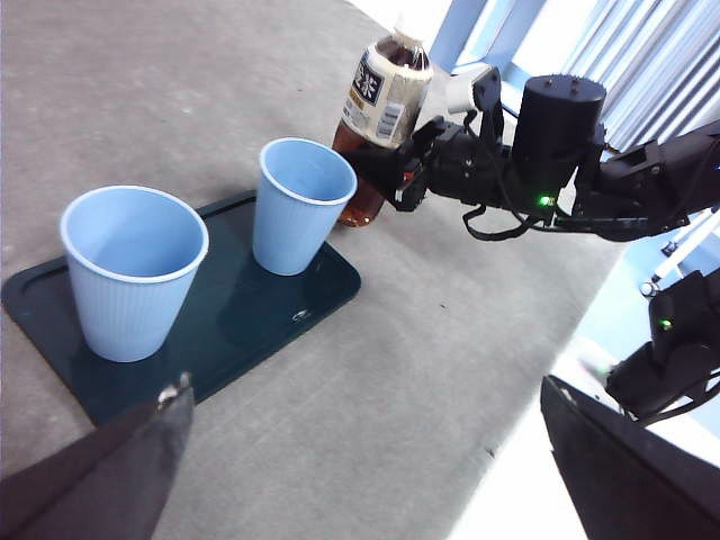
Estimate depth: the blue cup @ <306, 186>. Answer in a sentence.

It's roughly 48.3 cm from the lens.

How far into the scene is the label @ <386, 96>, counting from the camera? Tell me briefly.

44.0 cm or so.

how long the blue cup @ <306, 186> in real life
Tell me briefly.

Around 12.4 cm, longest side.

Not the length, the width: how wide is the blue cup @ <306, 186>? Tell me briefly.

Maybe 7.2 cm.

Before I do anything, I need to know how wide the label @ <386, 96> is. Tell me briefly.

roughly 6.3 cm

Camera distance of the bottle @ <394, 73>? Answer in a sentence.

I'd estimate 42.8 cm.

